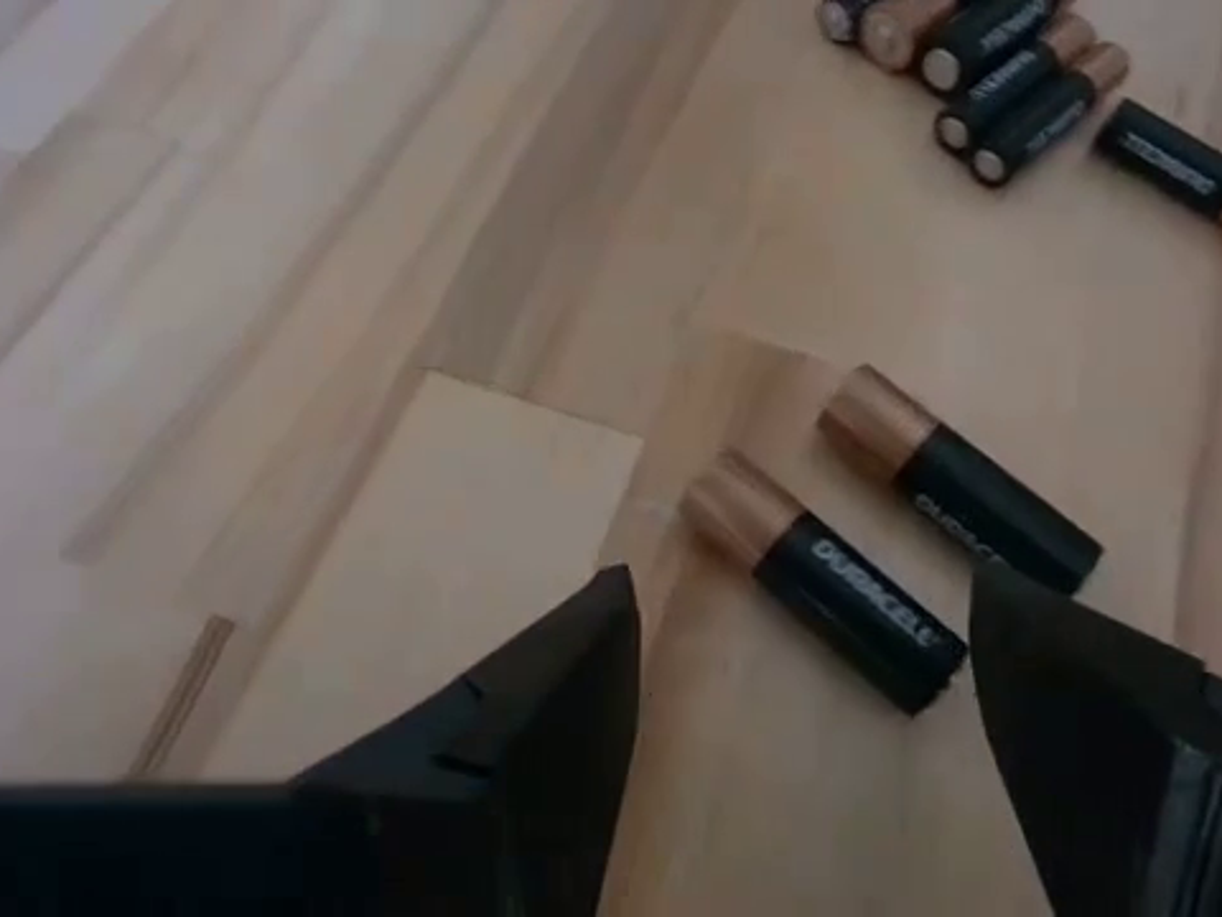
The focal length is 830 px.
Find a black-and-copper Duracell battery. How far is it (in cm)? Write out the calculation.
Position in the image: (752, 520)
Opposite edges: (704, 477), (945, 685)
Apparent span = sqrt((945 - 704)^2 + (685 - 477)^2) = 318 px
True span ≈ 4.8 cm
Distance = focal length * true span / apparent span = 830 * 4.8 / 318 = 12.5 cm
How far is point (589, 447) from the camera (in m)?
0.143
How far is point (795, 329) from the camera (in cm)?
15.3
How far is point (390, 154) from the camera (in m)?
0.166
